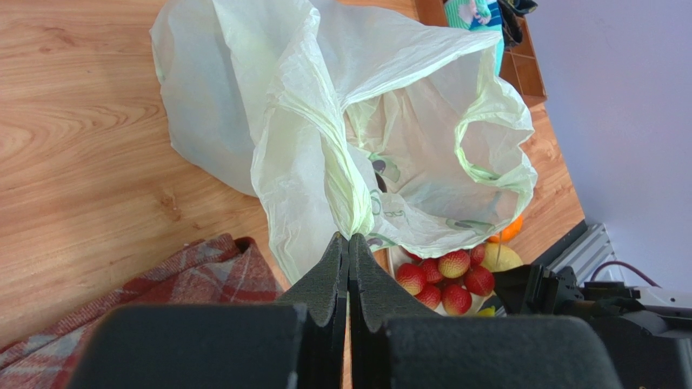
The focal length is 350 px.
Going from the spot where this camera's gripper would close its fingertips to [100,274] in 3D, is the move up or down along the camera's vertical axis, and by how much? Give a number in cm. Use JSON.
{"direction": "down", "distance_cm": 4.7}

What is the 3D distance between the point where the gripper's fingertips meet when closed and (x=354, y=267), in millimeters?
43

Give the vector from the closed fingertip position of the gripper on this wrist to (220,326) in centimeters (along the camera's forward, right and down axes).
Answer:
(-11.6, -1.2, -0.7)

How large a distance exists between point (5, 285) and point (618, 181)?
99.1 cm

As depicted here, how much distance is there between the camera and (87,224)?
11.91 inches

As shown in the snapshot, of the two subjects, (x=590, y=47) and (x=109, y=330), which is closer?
(x=109, y=330)

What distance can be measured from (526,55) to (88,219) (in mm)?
750

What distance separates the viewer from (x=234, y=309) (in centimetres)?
3.4

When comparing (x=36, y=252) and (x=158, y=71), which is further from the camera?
(x=158, y=71)

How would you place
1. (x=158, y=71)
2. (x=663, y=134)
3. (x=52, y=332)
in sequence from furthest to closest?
1. (x=663, y=134)
2. (x=158, y=71)
3. (x=52, y=332)

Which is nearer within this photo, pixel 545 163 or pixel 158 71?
pixel 158 71

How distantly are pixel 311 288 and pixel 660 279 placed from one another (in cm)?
96.9

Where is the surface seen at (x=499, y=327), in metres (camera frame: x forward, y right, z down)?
(0.033, 0.014, 0.012)

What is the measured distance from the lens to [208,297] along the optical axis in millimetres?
312

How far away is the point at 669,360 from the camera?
0.233m

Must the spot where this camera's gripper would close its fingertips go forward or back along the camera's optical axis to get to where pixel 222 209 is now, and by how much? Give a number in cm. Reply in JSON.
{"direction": "forward", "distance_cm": 21.7}

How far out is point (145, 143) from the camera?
1.113ft

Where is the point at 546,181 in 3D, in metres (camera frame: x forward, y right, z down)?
(0.720, 0.404, -0.033)

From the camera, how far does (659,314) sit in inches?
11.75

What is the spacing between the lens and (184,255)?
305 mm

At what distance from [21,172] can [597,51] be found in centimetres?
94.1

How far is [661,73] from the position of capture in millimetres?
659

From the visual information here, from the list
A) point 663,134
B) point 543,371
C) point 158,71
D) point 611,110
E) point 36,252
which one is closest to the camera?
point 543,371

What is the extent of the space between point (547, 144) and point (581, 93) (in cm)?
14.3

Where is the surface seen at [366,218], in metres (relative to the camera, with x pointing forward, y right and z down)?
(0.144, 0.006, 0.008)

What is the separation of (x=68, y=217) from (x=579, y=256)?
2.787ft

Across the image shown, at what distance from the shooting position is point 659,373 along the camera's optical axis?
23.5 centimetres
